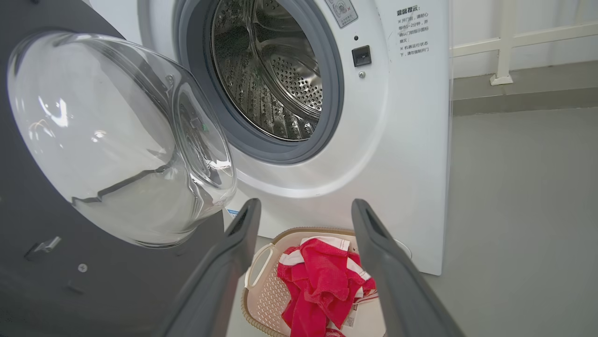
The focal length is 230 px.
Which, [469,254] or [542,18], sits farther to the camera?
[542,18]

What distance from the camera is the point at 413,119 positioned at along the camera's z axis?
0.292 m

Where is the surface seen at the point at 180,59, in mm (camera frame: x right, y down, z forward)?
(-231, -211, 438)

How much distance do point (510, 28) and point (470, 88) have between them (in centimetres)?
23.0

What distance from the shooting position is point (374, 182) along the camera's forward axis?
1.258 ft

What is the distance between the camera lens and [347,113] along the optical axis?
13.84 inches

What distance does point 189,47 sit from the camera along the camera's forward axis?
420 millimetres

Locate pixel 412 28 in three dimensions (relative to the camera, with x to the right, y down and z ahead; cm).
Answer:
(12.0, -14.6, 23.5)

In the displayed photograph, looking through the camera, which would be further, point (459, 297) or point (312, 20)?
point (459, 297)

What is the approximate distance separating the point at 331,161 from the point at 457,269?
1.205 ft

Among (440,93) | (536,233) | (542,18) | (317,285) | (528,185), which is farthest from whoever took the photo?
(542,18)

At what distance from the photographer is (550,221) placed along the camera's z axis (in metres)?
0.492

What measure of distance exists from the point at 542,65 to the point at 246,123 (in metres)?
1.194

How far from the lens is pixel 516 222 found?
0.520 m

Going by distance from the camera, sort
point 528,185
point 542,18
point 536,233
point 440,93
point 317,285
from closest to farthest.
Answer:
point 440,93
point 317,285
point 536,233
point 528,185
point 542,18

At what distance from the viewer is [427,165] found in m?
0.323

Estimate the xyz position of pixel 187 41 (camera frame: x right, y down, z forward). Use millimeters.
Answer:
(-203, -229, 408)

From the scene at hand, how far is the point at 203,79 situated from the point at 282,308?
1.748 feet

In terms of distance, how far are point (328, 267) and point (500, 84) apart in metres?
0.992

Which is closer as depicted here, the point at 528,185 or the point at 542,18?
the point at 528,185

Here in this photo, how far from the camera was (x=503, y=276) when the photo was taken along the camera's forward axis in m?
0.440

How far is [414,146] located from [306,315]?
1.195 feet

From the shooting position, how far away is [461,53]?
89.2 cm
